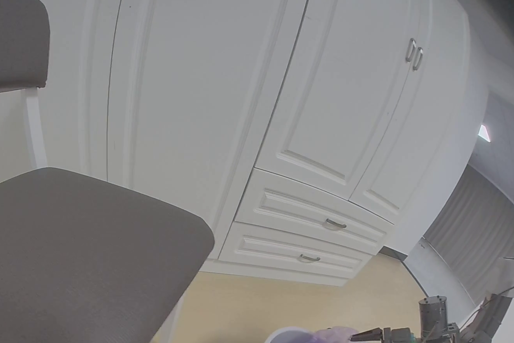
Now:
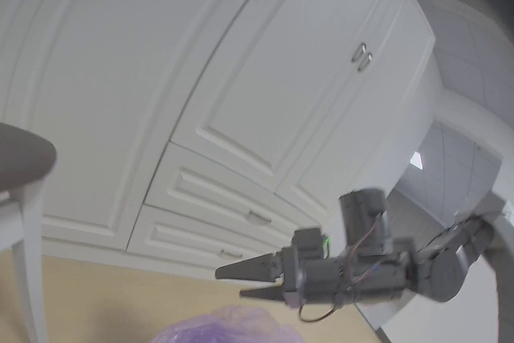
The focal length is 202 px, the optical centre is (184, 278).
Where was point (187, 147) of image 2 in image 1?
[270, 171]
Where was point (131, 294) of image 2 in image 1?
[223, 297]
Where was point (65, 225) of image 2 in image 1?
hidden
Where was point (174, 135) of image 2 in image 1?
[258, 162]
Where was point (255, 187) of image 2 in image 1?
[330, 197]
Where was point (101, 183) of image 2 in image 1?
[197, 207]
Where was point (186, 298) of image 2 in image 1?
[269, 299]
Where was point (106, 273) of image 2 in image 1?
[200, 279]
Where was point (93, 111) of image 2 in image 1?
[187, 149]
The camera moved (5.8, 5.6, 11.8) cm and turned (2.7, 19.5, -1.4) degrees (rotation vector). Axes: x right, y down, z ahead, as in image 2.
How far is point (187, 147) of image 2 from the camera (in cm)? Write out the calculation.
Match in image 1: (270, 171)
Lens distortion: too large to triangulate
Depth by eye ~ 45.9 cm
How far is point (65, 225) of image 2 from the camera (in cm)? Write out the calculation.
Match in image 1: hidden, so can't triangulate
Depth by eye ~ 52.7 cm
